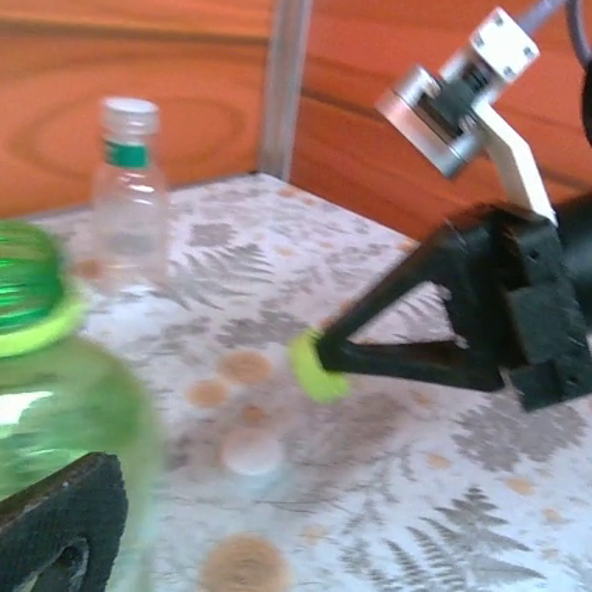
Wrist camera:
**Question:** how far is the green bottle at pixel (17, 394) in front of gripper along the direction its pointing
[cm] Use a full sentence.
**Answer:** The gripper's remaining advance to be level with the green bottle at pixel (17, 394) is 2 cm.

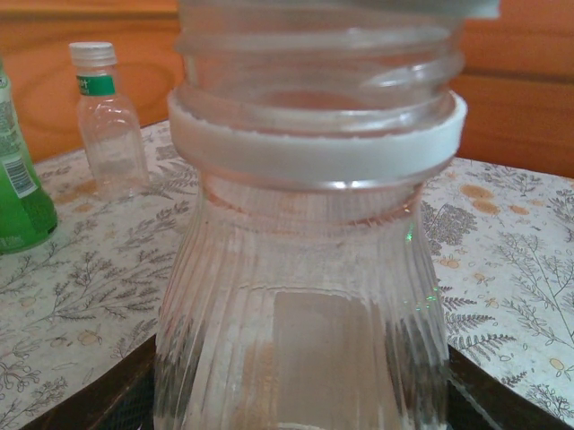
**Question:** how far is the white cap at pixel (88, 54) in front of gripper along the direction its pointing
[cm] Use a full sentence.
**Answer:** The gripper's remaining advance to be level with the white cap at pixel (88, 54) is 29 cm.

